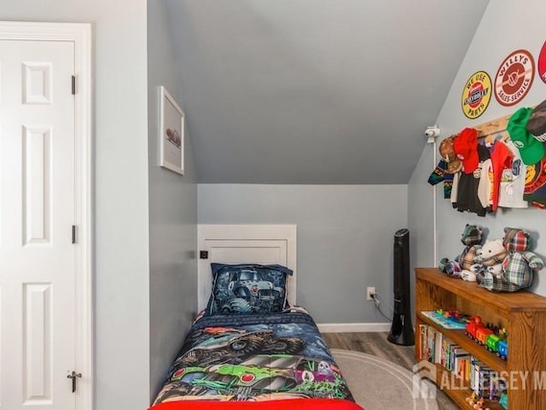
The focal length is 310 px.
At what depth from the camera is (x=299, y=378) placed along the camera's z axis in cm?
156

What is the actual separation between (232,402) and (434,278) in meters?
1.50

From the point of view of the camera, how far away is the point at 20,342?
58.7 inches

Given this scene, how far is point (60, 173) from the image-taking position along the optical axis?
4.88ft

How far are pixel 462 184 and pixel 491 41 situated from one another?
2.96ft

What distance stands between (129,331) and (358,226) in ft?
7.14

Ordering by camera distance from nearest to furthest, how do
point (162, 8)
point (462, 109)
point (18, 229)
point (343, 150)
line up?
point (18, 229) → point (162, 8) → point (462, 109) → point (343, 150)

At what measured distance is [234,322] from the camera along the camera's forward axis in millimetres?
2277

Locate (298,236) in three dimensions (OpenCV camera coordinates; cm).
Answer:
(25, 30, 297)

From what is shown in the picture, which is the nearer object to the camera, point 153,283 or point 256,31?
point 153,283

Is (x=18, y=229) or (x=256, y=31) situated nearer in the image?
(x=18, y=229)

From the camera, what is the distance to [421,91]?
2.34 metres

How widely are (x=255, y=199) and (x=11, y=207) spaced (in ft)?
5.96

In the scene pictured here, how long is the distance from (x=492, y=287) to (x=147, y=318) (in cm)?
177

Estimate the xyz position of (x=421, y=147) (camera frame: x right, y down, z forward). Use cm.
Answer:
(129, -50, 271)

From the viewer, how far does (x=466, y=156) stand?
2044mm

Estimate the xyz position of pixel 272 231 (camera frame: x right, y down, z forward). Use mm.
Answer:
(-7, 249, 2916)

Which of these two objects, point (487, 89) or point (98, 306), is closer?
point (98, 306)

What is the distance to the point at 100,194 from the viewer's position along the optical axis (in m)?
1.49

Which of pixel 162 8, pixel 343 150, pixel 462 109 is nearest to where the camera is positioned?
pixel 162 8

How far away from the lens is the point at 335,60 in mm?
2127

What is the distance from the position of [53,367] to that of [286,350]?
3.84ft

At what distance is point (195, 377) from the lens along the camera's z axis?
158cm
